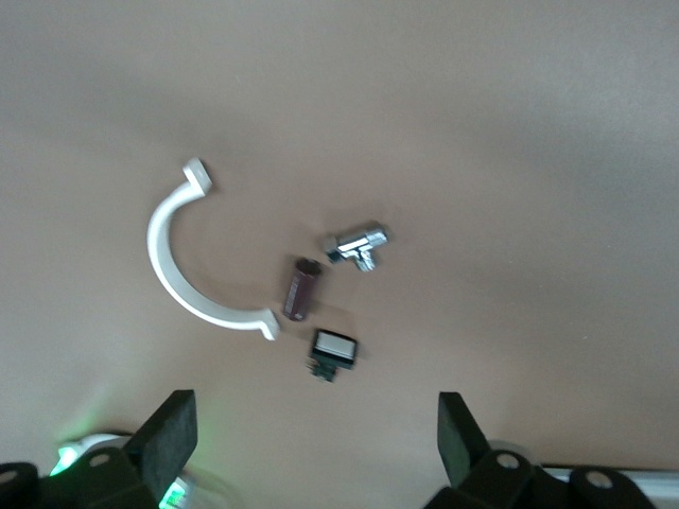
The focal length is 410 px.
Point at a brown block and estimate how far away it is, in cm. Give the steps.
Position in the image: (301, 290)
Endpoints: (294, 321), (311, 258)
Size in the image = √((311 − 294)² + (321 − 258)²) = 65 px
True size ≈ 6.7 cm
Distance from the camera = focal length × true size / size in the image = 410 × 6.7 / 65 = 42.3 cm
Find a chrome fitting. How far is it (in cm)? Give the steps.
Position in the image: (358, 244)
Endpoints: (329, 259), (388, 240)
Size in the image = √((388 − 329)² + (259 − 240)²) = 62 px
True size ≈ 5.9 cm
Distance from the camera = focal length × true size / size in the image = 410 × 5.9 / 62 = 39.0 cm
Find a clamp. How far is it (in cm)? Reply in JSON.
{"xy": [163, 257], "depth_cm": 42.2}
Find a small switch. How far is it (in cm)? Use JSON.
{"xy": [333, 351], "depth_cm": 44.1}
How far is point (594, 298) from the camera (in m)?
0.408
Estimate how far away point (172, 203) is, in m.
0.385
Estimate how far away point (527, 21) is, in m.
0.302
